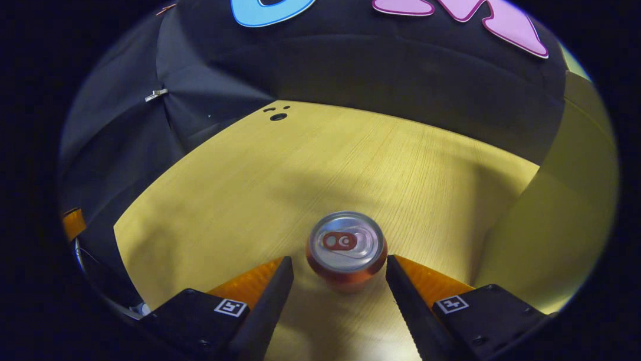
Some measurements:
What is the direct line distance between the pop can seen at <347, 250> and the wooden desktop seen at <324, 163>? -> 25.9 centimeters
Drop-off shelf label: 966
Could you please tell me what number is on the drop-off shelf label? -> The drop-off shelf label is 966.
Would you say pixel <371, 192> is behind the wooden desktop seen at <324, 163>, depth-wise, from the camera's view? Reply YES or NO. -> NO
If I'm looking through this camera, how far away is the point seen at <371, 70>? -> 35.9 centimeters
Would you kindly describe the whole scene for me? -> A wide-angle view shows a drink can standing on a light wood-look surface, between the two dark and orange fingers of a gripper. Black fabric hangs behind the surface, with parts of large blue and pink shapes along the top. The edges of the view are dark and rounded.
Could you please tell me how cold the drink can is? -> Sorry, the photo can't show that.
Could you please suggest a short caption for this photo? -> Gripper reaching for a drink can
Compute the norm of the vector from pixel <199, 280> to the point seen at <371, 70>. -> 57.2 centimeters
